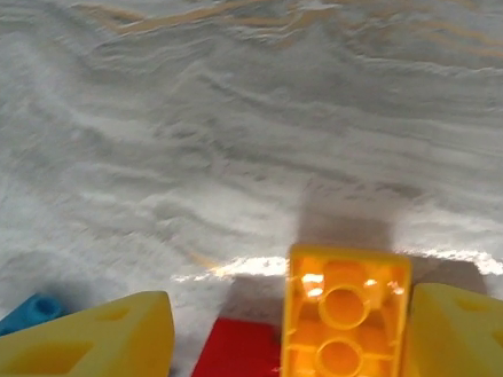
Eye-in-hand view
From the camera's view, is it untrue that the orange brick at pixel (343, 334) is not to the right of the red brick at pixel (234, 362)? yes
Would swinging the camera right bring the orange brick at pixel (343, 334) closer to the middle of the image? yes
